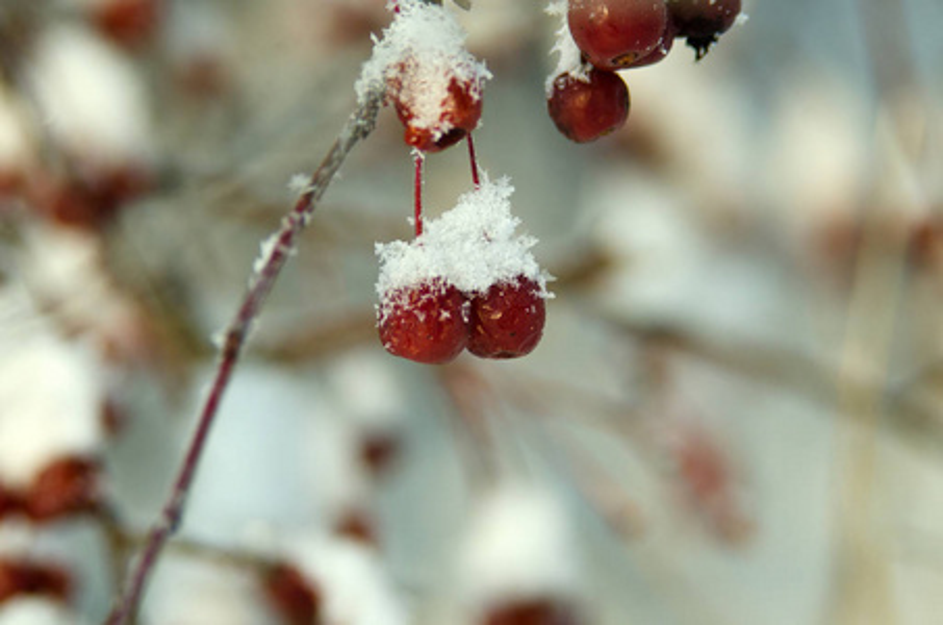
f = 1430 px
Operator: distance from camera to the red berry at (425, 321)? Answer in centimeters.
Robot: 16.4 cm
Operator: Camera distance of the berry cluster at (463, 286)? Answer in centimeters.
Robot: 17.0 cm
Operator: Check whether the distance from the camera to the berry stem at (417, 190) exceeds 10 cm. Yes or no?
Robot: Yes
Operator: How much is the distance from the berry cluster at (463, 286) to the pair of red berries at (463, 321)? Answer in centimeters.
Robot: 0.4 cm
